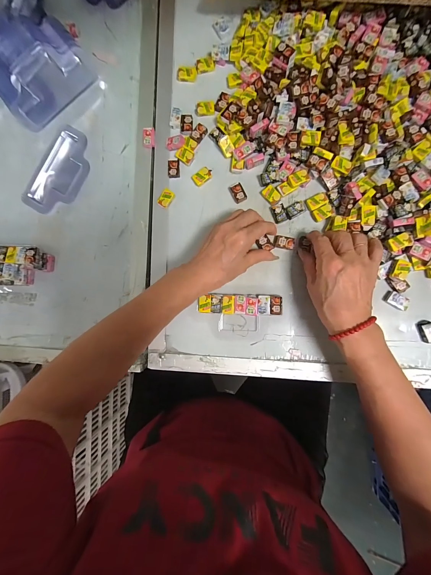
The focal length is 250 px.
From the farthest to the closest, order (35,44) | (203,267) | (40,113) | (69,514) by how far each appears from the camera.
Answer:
(40,113)
(35,44)
(203,267)
(69,514)

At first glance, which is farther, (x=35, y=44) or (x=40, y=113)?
(x=40, y=113)

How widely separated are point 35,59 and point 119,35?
0.498 ft

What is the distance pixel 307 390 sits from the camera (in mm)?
490

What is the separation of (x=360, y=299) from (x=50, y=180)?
483 mm

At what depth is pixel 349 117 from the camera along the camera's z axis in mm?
309

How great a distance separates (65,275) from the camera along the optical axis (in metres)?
0.397

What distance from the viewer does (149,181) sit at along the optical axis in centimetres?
38.1

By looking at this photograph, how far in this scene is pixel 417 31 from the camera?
325 mm

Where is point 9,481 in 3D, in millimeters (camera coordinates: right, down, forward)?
(-148, 139, 177)

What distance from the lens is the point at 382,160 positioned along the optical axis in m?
0.322

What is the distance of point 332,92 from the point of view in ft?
1.016

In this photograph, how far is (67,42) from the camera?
356 millimetres

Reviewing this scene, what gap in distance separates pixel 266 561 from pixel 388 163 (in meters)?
0.426

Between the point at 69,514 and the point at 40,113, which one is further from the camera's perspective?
the point at 40,113

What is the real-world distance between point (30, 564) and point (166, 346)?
23.6 centimetres

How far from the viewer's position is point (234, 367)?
0.352 metres

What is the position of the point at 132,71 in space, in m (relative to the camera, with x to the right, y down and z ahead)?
(-0.133, -0.345, 0.394)

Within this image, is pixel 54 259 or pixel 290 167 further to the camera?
pixel 54 259

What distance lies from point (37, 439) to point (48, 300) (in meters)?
0.248

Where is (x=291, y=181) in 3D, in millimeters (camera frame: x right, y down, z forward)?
(104, -146, 338)

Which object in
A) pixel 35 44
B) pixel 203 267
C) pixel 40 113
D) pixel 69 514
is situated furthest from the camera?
pixel 40 113

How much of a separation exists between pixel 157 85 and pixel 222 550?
549 millimetres
